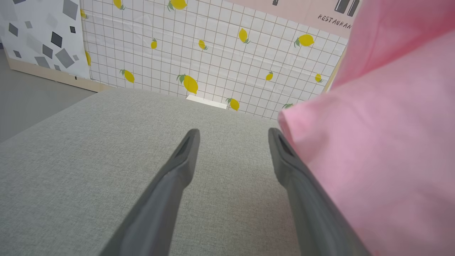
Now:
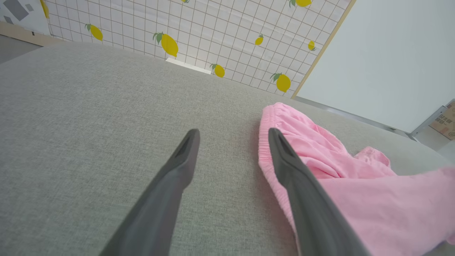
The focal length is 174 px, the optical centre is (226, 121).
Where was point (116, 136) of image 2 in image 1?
[162, 161]
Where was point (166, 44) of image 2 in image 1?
[187, 84]
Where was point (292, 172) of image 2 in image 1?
on the gripper
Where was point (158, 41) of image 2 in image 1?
[181, 81]
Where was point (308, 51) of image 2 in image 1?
[316, 83]
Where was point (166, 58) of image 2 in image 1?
[187, 95]
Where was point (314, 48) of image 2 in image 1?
[321, 80]
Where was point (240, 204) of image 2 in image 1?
[260, 215]
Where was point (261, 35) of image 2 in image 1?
[270, 72]
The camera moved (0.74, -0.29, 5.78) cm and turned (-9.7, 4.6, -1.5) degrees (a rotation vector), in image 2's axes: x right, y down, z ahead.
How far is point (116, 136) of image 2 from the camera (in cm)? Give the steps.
Same point in image 1: (162, 161)
Lens distortion: small
With the camera's turn undone = (162, 161) rotated by (9.7, -4.6, 1.5) degrees = (147, 130)
Shift in x = 147 - 116 = 31 px
Pixels from centre = 147 - 226 = -79 px
Depth = (focal length · move right - pixels from centre · move ahead) / shift = (174 · 0.74 - (-79) · 5.78) / 31 = (128.76 - (-456.62)) / 31 = 585.38 / 31 = 18.9 cm
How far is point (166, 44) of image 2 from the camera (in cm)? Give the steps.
Same point in image 1: (187, 84)
Lens distortion: small
With the camera's turn undone = (187, 84) rotated by (9.7, -4.6, 1.5) degrees = (171, 49)
Shift in x = 171 - 166 = 5 px, too small to triangulate
Estimated depth ≈ 79.1 cm
